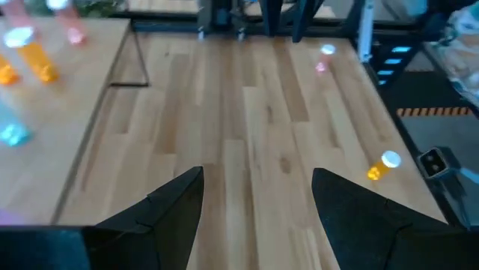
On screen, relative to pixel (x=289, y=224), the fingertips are higher.
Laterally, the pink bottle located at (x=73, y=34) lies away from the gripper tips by 25.8 cm left.
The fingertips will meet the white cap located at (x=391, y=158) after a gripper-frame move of 23.5 cm right, 11.1 cm down and 26.1 cm forward.
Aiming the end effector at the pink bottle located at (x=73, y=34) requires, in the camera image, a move up.
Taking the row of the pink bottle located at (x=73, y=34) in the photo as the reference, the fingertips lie below it.
